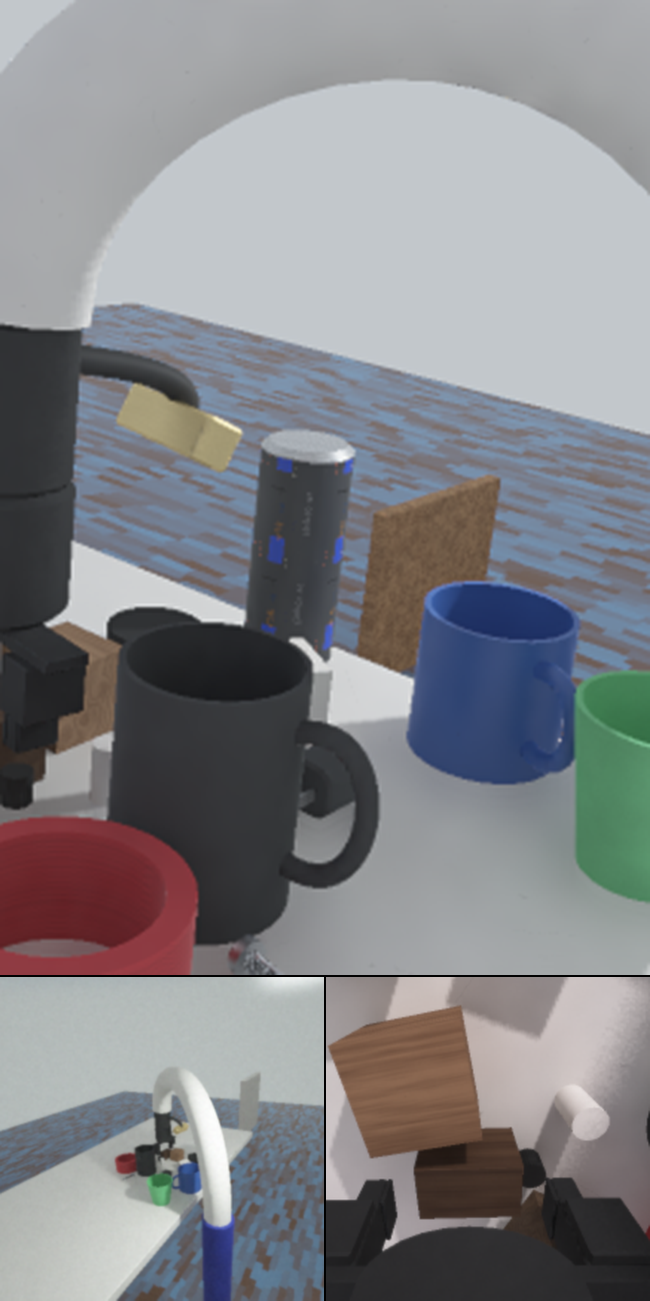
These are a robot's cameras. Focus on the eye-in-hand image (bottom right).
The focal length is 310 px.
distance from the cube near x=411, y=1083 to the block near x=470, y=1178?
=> 51 mm
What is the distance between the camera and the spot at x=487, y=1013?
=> 136 mm
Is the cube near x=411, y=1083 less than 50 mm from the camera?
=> No
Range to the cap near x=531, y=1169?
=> 161 mm
